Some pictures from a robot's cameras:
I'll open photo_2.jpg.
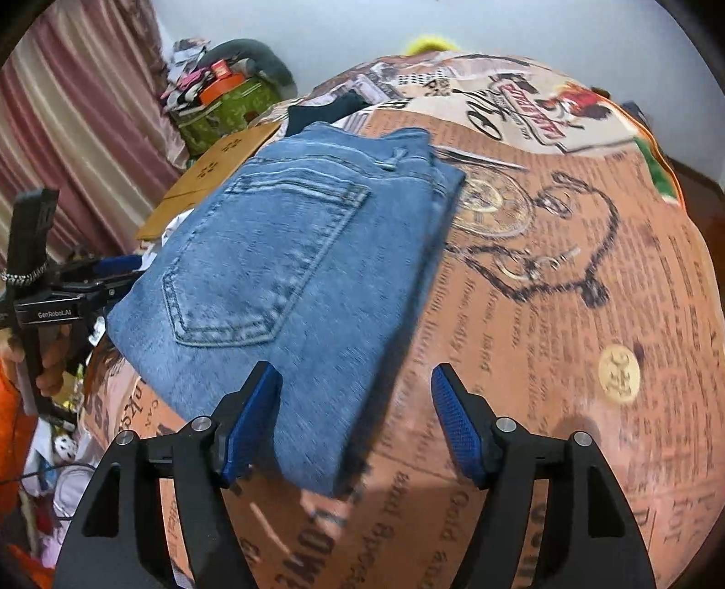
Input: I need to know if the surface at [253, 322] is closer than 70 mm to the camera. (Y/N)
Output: N
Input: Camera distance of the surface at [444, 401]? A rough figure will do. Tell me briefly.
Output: 96 mm from the camera.
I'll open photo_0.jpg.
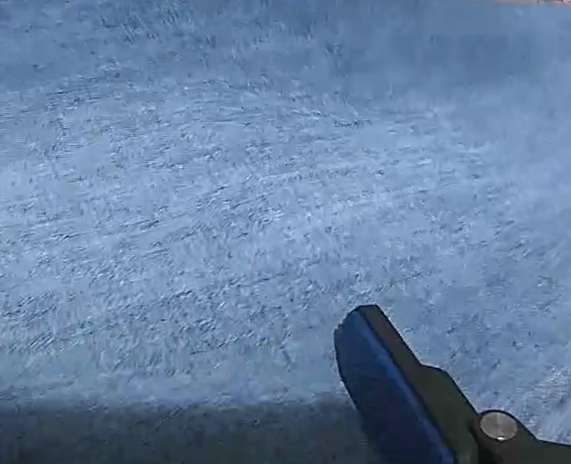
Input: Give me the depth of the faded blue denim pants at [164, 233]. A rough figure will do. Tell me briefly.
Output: 142 mm or so.
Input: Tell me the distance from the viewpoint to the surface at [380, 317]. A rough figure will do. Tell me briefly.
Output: Somewhere near 110 mm.
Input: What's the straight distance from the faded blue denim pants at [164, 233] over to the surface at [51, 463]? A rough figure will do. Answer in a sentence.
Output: The distance is about 66 mm.
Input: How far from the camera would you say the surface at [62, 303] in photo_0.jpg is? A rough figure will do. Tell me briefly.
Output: Somewhere near 124 mm.
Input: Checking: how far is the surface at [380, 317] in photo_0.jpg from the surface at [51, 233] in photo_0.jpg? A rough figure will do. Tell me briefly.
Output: Looks like 86 mm.
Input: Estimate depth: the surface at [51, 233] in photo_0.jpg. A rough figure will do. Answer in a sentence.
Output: It's 134 mm away.
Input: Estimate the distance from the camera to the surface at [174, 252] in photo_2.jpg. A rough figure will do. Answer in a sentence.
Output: I'd say 163 mm.
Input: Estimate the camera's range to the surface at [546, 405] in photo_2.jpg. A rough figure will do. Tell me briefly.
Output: 114 mm.
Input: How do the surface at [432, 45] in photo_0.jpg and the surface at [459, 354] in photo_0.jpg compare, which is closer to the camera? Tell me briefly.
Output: Looks like the surface at [459, 354] in photo_0.jpg.
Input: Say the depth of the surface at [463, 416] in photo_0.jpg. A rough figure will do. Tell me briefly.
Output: 83 mm.
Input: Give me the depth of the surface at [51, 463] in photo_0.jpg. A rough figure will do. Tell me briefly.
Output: Maybe 105 mm.
